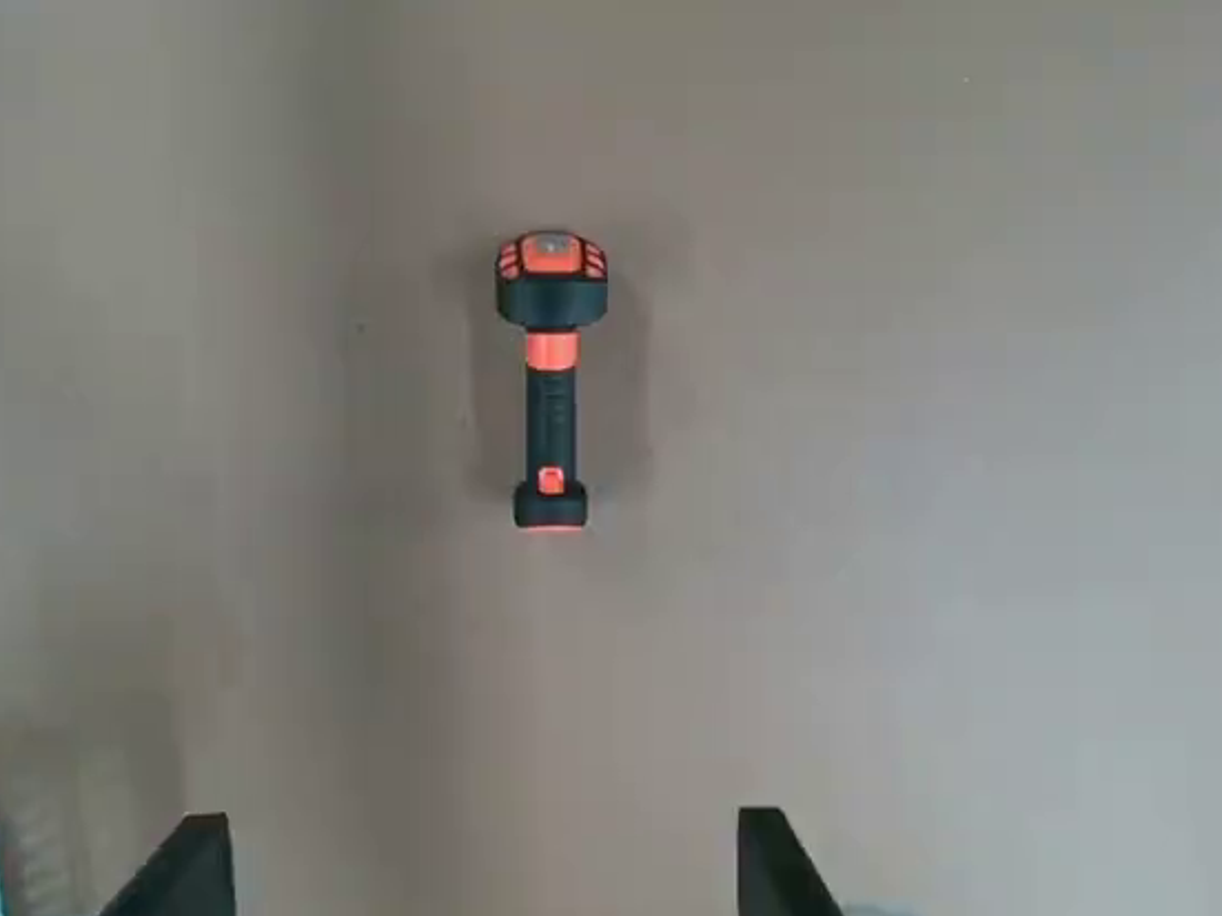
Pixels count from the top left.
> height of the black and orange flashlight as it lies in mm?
About 83 millimetres.
